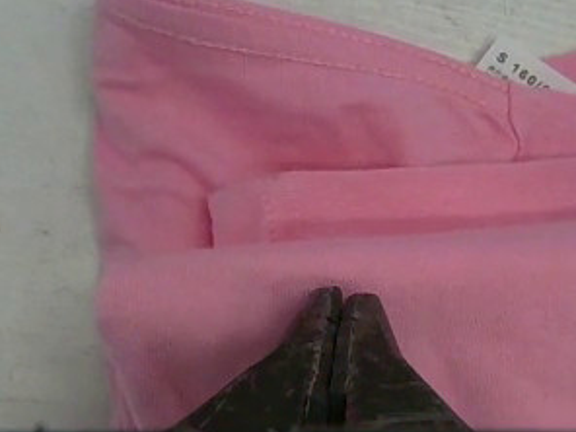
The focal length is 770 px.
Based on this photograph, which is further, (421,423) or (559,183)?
(559,183)

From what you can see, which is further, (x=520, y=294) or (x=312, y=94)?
(x=312, y=94)

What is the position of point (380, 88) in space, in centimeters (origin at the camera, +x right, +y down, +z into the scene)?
(2.2, -3.0, 17.9)

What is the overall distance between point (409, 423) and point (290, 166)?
0.355ft

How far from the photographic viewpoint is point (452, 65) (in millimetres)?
187

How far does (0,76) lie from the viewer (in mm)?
198

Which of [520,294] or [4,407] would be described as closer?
[520,294]

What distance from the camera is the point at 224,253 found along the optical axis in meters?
0.154

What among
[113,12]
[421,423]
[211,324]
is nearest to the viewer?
[421,423]

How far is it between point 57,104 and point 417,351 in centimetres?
10.9

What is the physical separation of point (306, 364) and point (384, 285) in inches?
2.07

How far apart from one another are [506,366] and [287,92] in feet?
0.259

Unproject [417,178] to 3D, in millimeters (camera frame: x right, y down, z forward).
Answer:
(31, -9, 180)

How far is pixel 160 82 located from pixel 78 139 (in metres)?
0.030

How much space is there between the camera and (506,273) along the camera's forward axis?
0.516 feet

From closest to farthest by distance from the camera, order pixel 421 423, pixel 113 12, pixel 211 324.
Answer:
pixel 421 423
pixel 211 324
pixel 113 12

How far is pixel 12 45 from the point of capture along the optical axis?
0.655 feet

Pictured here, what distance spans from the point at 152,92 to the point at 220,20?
0.023 meters

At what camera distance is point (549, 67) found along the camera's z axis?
7.88 inches

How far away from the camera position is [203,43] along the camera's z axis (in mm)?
176

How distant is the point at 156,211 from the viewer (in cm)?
18.3

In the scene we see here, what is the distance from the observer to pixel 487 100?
188mm

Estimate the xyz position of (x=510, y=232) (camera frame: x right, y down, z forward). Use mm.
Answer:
(49, 4, 164)
